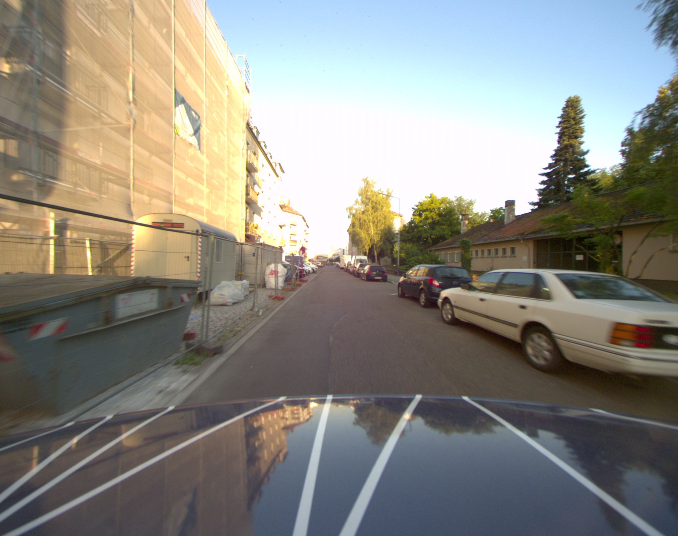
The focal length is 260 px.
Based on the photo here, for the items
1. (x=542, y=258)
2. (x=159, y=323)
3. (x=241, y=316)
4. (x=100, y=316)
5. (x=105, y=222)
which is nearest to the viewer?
(x=100, y=316)

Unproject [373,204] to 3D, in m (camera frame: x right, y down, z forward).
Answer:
(6.55, -12.33, 51.18)

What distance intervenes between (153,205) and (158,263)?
6293mm

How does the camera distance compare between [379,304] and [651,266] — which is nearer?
[379,304]

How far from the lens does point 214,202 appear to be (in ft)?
62.5

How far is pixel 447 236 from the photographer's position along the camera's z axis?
41673 millimetres

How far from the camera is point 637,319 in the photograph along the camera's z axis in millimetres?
3132

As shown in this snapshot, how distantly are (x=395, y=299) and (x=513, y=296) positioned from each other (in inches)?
269

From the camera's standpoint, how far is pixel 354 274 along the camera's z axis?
32.8m

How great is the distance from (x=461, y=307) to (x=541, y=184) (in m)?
39.2

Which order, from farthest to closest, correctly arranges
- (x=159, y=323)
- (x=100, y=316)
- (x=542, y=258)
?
(x=542, y=258) → (x=159, y=323) → (x=100, y=316)

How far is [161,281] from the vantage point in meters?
8.01

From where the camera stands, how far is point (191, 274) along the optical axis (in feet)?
26.5

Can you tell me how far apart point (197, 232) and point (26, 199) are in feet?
12.0

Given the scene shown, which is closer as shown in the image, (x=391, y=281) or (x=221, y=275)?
(x=221, y=275)

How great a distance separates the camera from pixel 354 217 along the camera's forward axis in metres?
48.0

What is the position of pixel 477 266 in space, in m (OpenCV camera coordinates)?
(14.17, -0.12, 27.57)

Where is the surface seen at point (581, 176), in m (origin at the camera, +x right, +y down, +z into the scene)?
(28.31, -10.67, 31.62)

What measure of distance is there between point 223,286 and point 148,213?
5.72 metres

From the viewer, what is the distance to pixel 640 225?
12.9 m

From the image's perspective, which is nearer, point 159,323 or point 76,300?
point 76,300

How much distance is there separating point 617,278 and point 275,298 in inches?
555

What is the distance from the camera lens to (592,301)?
3.60 m
